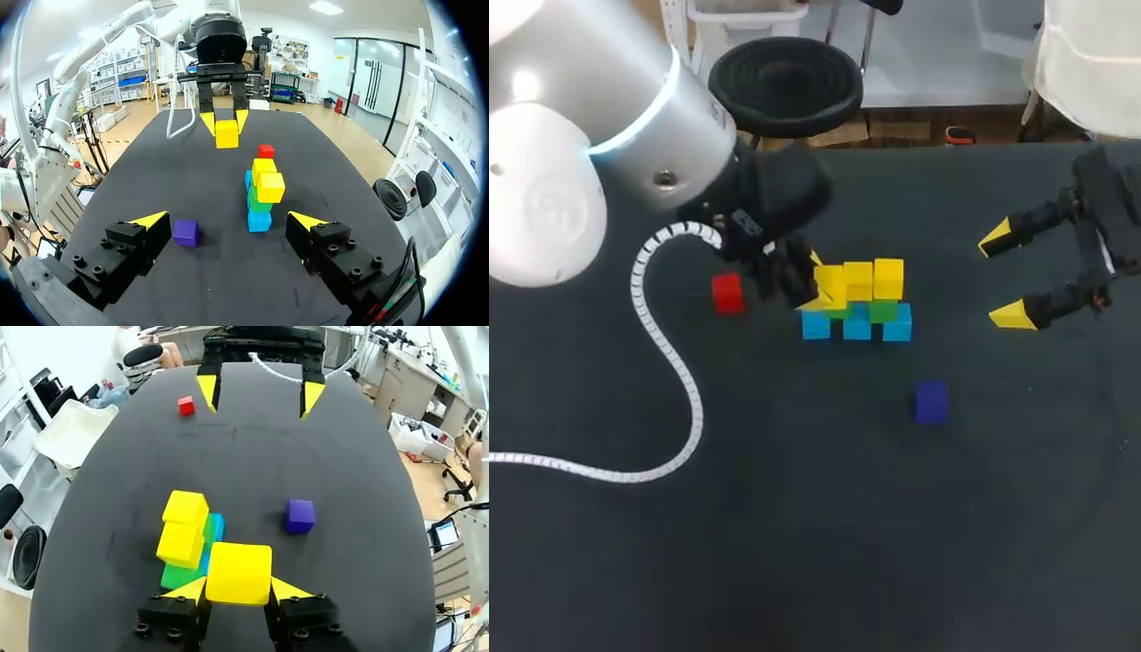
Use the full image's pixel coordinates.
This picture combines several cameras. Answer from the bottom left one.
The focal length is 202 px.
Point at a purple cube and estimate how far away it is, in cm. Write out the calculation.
Location: (299, 515)
Opposite edges: (300, 500), (300, 534)
Apparent size = 534 - 500 = 34 px
Real size ≈ 4.1 cm
Depth = focal length * real size / apparent size = 202 * 4.1 / 34 = 24.4 cm
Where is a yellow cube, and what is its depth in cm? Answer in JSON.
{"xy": [239, 573], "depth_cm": 9.3}
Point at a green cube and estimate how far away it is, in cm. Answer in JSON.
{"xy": [177, 575], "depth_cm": 16.9}
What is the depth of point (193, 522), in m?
0.17
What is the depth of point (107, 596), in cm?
21.3
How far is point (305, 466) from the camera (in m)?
0.30
